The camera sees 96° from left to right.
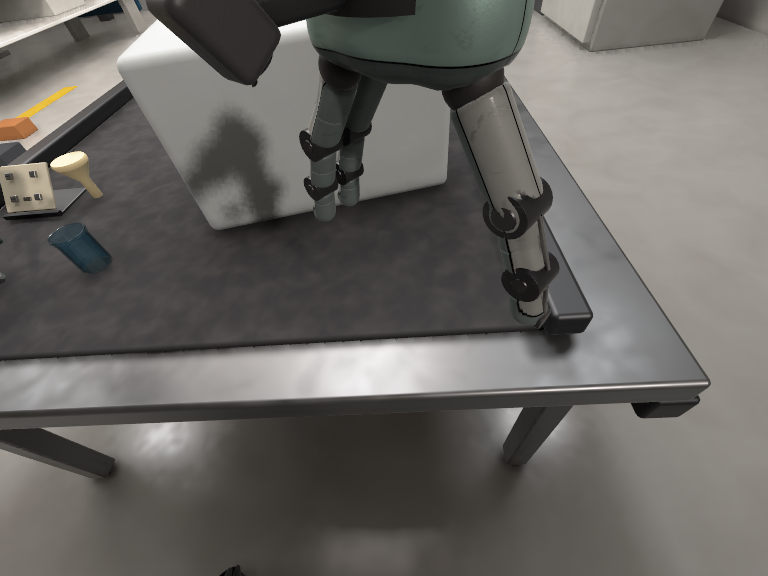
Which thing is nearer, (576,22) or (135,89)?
(135,89)

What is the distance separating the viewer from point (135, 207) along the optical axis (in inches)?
34.48

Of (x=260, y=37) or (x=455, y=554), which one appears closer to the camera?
(x=260, y=37)

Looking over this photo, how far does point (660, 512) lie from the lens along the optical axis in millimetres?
1089

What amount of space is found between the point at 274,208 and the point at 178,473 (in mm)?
1160

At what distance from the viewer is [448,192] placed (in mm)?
795

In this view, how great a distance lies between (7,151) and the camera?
3.08m

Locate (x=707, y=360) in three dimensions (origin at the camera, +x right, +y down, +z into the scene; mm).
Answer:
(1313, 294, 1397)

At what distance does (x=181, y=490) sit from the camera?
1.26 m

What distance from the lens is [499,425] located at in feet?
4.29

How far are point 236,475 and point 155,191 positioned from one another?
1018 mm

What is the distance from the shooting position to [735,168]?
2.20m

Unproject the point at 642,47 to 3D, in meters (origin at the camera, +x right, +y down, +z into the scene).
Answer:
(2.804, -2.609, 3.735)

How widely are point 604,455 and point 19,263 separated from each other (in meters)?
1.77

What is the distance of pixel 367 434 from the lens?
132.9 centimetres

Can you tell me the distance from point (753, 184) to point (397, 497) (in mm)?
2724

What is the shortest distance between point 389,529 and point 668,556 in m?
0.83

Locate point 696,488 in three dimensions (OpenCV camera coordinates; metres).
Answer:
(1.018, 0.653, 1.122)

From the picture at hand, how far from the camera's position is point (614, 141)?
8.348 ft

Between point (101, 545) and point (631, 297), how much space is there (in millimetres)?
1725

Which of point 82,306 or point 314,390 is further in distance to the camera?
point 82,306

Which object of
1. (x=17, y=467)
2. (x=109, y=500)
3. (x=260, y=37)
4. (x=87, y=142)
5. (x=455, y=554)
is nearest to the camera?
(x=260, y=37)

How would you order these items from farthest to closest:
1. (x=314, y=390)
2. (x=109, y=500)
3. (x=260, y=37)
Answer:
1. (x=109, y=500)
2. (x=314, y=390)
3. (x=260, y=37)
